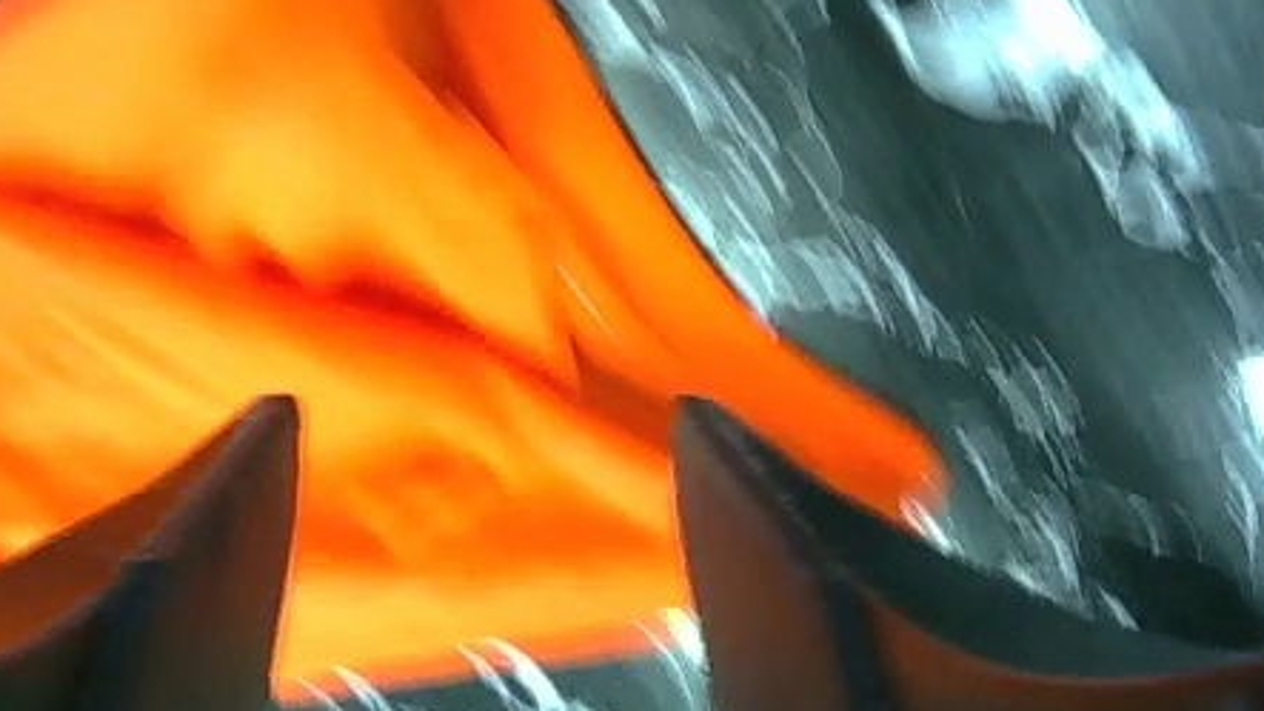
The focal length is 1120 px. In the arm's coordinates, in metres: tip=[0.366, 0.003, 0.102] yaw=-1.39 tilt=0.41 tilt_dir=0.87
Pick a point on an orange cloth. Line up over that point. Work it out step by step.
Orange cloth: pixel (272, 129)
Going straight down, the gripper lands at: (611, 138)
Error right in the image: about -0.066 m
Error up in the image: about 0.003 m
Image right, in the arm's axes = (cos(yaw), sin(yaw)) = (cos(-1.39), sin(-1.39)) = (0.180, -0.984)
Image up, in the arm's axes = (-sin(yaw), cos(yaw)) = (0.984, 0.180)
Move = error right * image right + error up * image up = -0.066 * (0.180, -0.984) + 0.003 * (0.984, 0.180) = (-0.009, 0.065) m
New position = tip + move = (0.366, 0.003) + (-0.009, 0.065) = (0.357, 0.068) m
Distance to move = sqrt((-0.009)^2 + 0.065^2) = 0.066 m
Lined up to begin with (within 0.02 m)? 0.066 >= 0.02, so no
